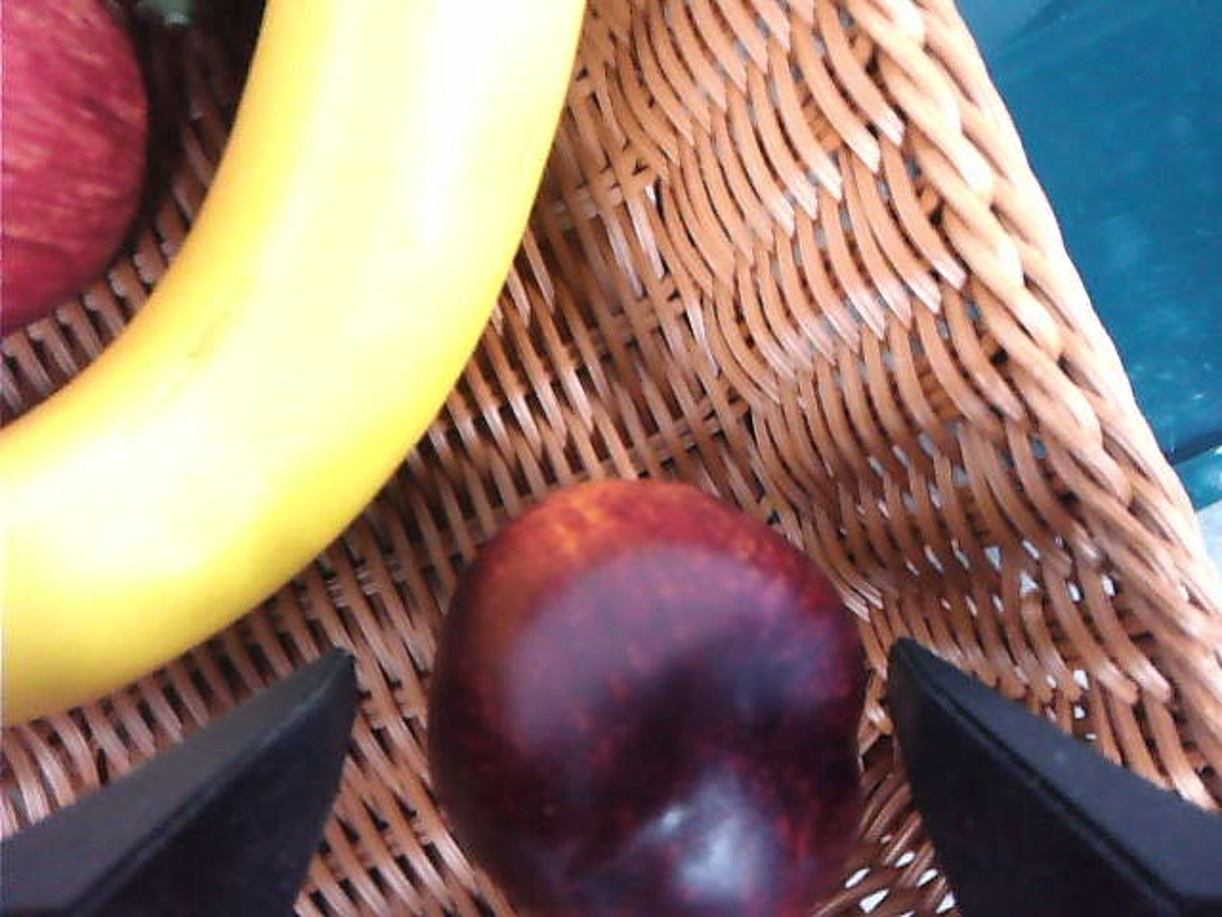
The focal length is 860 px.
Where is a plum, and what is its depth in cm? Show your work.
Position in the image: (652, 698)
Opposite edges: (430, 698), (863, 698)
Span in pixels = 863 − 430 = 433 px
True span ≈ 5.4 cm
Distance from the camera = focal length × true span ÷ span in pixels = 860 × 5.4 ÷ 433 = 10.7 cm
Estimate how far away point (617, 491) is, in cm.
11.6
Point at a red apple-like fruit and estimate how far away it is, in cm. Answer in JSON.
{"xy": [60, 155], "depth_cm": 11.1}
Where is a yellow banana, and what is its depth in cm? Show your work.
Position in the image: (285, 323)
Opposite edges: (162, 279), (418, 439)
Span in pixels = √((418 − 162)² + (439 − 279)²) = 302 px
True span ≈ 4.1 cm
Distance from the camera = focal length × true span ÷ span in pixels = 860 × 4.1 ÷ 302 = 11.7 cm
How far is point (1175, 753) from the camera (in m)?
0.11
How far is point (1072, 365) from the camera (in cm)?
10.8
